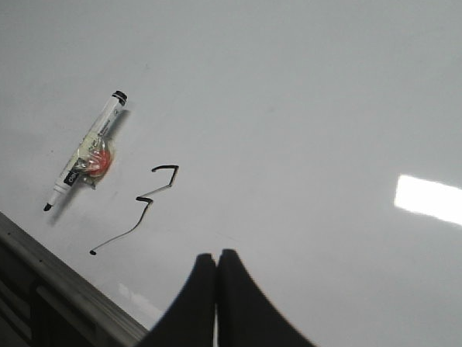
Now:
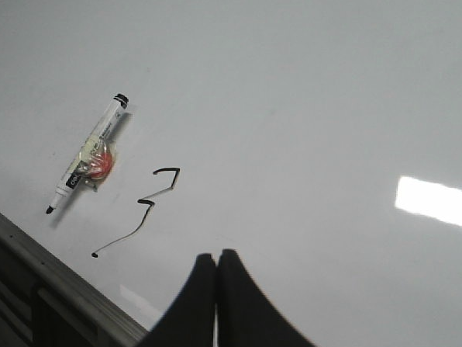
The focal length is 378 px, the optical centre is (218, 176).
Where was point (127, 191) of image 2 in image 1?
[125, 188]
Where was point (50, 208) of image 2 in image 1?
[48, 205]
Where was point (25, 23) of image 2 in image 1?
[24, 20]
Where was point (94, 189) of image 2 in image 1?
[93, 187]
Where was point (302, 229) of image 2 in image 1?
[301, 227]
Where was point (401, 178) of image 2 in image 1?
[401, 176]
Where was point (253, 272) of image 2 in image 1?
[252, 270]
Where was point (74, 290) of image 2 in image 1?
[72, 288]
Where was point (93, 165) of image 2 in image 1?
[91, 162]
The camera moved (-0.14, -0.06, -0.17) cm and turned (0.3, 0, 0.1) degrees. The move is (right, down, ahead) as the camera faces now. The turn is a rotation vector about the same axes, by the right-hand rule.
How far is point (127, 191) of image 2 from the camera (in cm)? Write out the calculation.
In image 1: (125, 188)
Lens distortion: small
Corrected for the turn = (125, 188) rotated by (-0.3, 0, -0.1) degrees = (125, 190)
Shift in x = 125 - 127 = -2 px, too small to triangulate
Depth ≈ 36.8 cm
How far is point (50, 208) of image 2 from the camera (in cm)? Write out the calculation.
In image 1: (48, 205)
Lens distortion: small
Corrected for the turn = (48, 205) rotated by (-0.3, 0, -0.1) degrees = (48, 207)
Shift in x = 48 - 50 = -2 px, too small to triangulate
Depth ≈ 37.7 cm
